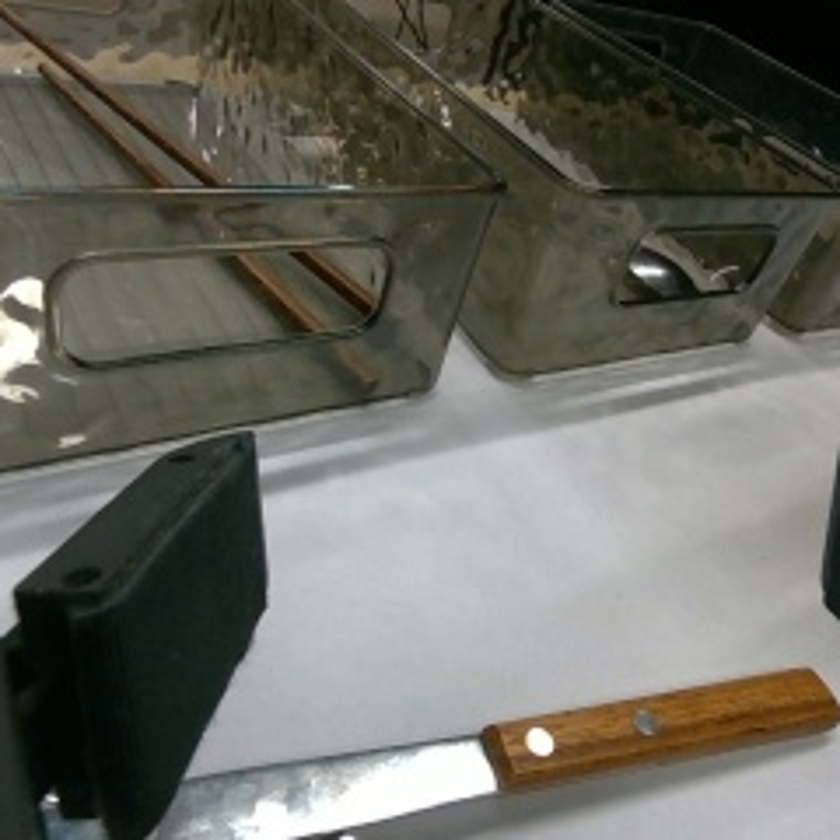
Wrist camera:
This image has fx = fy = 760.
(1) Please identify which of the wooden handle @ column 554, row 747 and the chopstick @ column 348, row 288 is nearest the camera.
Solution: The wooden handle.
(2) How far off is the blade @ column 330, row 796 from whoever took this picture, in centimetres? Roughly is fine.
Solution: 14 cm.
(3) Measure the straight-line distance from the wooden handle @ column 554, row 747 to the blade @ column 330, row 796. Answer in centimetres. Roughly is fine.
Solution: 5 cm.
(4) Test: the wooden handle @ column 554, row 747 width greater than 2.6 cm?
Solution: No.
